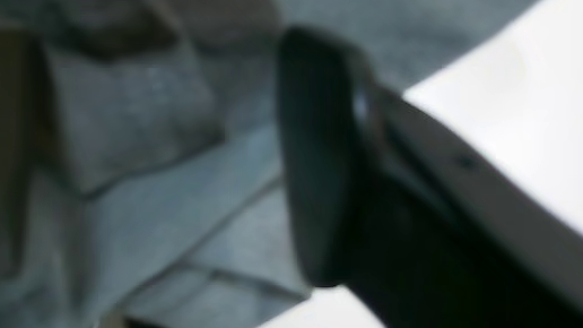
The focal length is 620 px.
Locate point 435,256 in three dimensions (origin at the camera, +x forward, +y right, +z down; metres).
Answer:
(0.078, 0.016, 0.010)

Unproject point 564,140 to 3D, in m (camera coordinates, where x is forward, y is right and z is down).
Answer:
(0.183, 0.070, -0.007)

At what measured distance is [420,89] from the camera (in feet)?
0.522

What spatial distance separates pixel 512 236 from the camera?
7.0 cm

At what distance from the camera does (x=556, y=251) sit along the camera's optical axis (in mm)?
70

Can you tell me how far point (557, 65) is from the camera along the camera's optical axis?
0.173 m

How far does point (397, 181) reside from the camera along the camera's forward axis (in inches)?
3.20

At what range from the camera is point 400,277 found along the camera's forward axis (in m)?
0.086

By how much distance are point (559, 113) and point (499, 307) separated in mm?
122

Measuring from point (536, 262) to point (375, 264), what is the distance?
1.07 inches

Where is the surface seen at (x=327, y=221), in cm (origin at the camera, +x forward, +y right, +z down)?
(9.4, 0.4, 0.8)

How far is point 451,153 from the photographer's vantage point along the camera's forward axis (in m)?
0.083

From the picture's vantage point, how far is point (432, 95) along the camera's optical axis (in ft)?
0.528

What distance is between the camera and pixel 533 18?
0.539 feet
